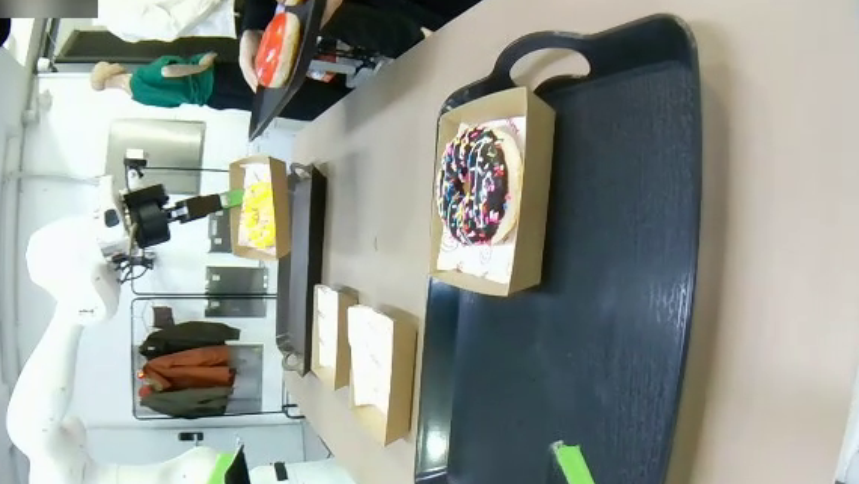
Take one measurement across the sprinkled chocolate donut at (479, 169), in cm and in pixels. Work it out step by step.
Physical size ≈ 8.8 cm
Edge pixels: (470, 243), (484, 127)
Size in pixels = sqrt((484 - 470)^2 + (243 - 127)^2) = 117 px
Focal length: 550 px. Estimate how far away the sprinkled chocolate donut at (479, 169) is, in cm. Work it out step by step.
Depth = focal length * physical size / size in pixels = 550 * 8.8 / 117 = 41.4 cm
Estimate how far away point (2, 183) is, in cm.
321.5
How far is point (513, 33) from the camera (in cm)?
42.0
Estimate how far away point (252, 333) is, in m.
4.349
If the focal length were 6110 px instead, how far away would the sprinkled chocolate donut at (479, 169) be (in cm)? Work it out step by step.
Depth = focal length * physical size / size in pixels = 6110 * 8.8 / 117 = 459.6 cm
